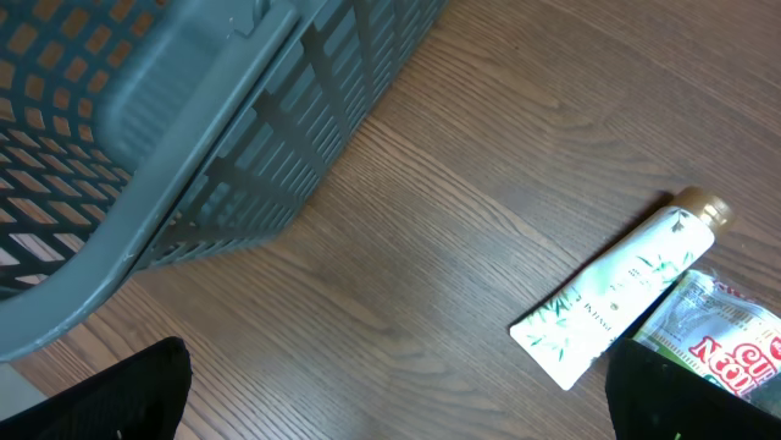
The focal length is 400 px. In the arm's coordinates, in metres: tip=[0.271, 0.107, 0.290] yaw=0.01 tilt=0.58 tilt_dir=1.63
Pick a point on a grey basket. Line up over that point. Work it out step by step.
Grey basket: at (142, 199)
Spot straight below the gripper: (399, 292)
Error right in the image ≈ -0.086 m
Error up in the image ≈ 0.044 m
Image right, in the arm's axes = (cos(yaw), sin(yaw)) = (cos(0.01), sin(0.01)) = (1.000, 0.010)
Image up, in the arm's axes = (-sin(yaw), cos(yaw)) = (-0.010, 1.000)
Move = error right × image right + error up × image up = -0.086 × (1.000, 0.010) + 0.044 × (-0.010, 1.000) = (-0.086, 0.043) m
Target = tip + move = (0.271, 0.107) + (-0.086, 0.043) = (0.185, 0.150) m
Distance to move = √((-0.086)² + 0.043²) = 0.096 m
Lined up before the move (within 0.02 m)? 0.096 ≥ 0.02, so no
